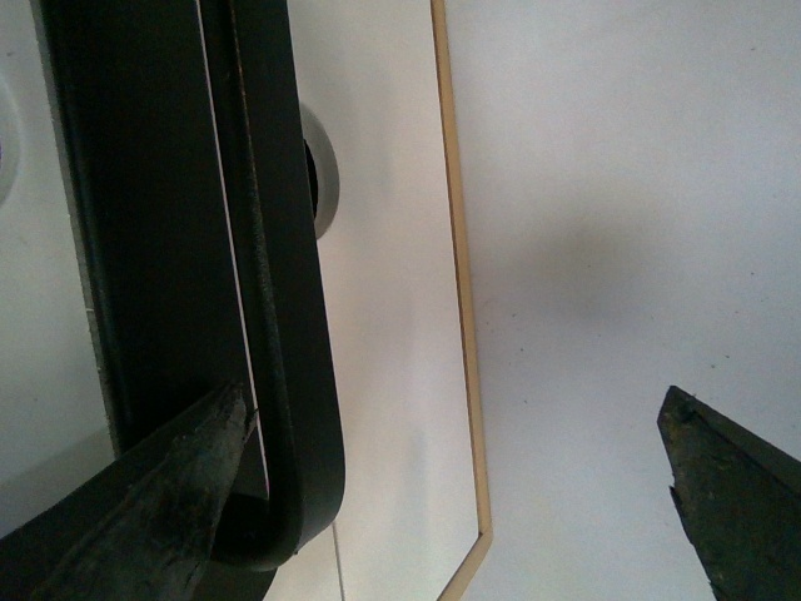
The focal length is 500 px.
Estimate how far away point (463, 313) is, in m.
0.22
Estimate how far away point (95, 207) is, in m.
0.08
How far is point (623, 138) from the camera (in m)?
0.19
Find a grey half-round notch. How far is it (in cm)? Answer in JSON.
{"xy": [321, 168], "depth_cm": 13.7}
